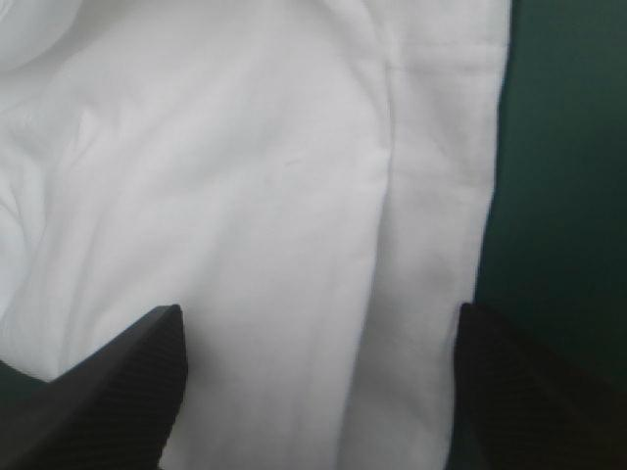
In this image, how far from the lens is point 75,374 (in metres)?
0.087

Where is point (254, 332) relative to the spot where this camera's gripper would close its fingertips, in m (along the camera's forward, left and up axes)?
(0.006, 0.017, 0.000)

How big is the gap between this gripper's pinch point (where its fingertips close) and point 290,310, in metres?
0.011

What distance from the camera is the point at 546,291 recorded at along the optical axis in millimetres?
110

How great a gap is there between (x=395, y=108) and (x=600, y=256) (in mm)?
57

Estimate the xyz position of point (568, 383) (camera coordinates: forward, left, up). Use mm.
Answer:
(82, -43, -29)

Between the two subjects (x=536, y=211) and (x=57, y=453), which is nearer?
(x=57, y=453)

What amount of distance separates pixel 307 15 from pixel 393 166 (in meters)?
0.048

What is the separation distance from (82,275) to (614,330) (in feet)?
0.473

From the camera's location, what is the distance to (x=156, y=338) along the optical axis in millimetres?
102

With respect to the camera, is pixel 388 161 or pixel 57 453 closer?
pixel 57 453

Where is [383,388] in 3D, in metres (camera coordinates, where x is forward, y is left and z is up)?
(0.129, -0.019, -0.047)

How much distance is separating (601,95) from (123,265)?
129mm

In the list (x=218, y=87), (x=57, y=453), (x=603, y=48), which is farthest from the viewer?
(x=218, y=87)

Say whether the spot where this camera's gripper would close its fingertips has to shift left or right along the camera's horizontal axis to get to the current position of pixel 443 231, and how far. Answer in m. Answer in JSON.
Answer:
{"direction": "right", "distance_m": 0.031}

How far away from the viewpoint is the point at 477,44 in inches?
4.44

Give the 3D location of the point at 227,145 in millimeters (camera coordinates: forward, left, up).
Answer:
(138, 24, 19)

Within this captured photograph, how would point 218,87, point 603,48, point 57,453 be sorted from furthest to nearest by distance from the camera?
point 218,87, point 603,48, point 57,453

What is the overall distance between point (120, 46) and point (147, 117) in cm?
3.0

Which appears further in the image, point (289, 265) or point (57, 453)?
point (289, 265)

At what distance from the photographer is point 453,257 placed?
4.69 inches

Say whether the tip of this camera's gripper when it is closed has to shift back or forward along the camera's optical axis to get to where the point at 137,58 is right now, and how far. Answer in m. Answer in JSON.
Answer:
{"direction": "forward", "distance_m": 0.036}

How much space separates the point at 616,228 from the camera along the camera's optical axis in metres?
0.103

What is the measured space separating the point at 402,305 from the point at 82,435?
0.079 m

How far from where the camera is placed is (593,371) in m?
0.107

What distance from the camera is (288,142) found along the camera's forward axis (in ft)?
0.444

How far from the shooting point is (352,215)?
12.7 centimetres
